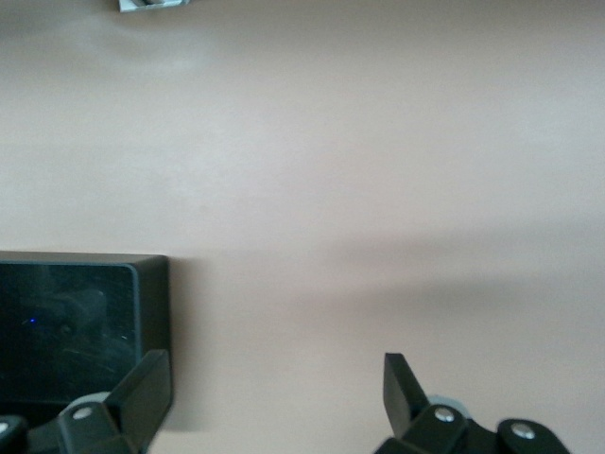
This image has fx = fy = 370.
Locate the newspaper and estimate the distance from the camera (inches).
no newspaper in this image
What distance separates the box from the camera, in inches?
20.2
